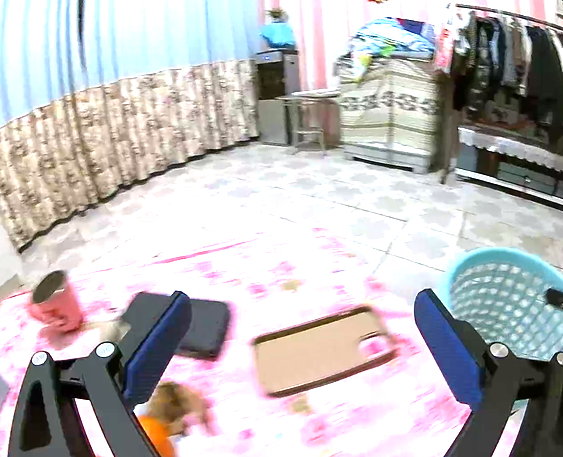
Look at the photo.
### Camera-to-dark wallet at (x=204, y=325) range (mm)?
292

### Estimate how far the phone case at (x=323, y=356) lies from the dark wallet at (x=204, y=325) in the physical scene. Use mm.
137

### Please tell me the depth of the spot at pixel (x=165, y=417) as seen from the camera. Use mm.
188

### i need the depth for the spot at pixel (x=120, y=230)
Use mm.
1525

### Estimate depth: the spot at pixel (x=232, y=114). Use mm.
2670

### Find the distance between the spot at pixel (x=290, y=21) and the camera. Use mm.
2272

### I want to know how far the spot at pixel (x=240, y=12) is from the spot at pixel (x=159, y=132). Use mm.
1571

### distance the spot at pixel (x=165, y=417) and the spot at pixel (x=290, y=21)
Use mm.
3137

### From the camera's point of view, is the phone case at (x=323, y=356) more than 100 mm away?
Yep

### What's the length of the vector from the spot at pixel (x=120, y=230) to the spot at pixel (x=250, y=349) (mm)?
1601

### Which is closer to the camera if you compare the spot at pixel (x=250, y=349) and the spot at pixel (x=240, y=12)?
spot at pixel (x=250, y=349)

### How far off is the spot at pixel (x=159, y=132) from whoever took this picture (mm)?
2194

